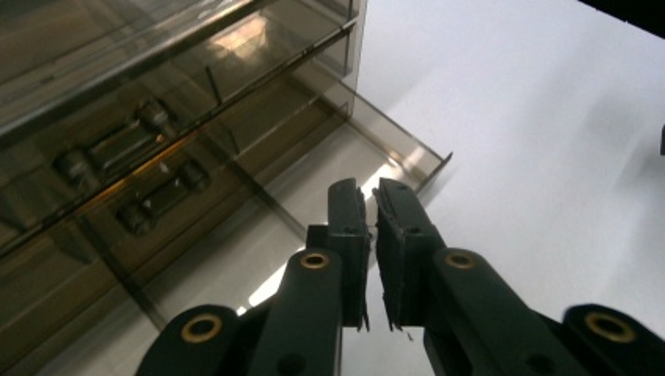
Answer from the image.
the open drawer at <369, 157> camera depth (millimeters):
202
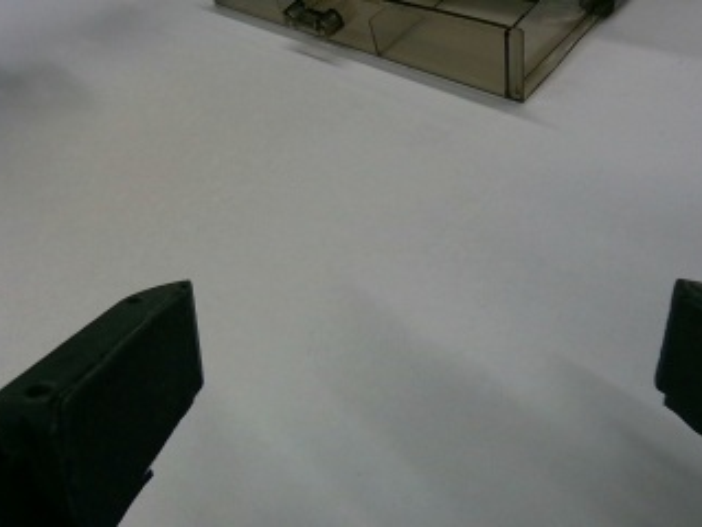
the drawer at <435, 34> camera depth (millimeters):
186
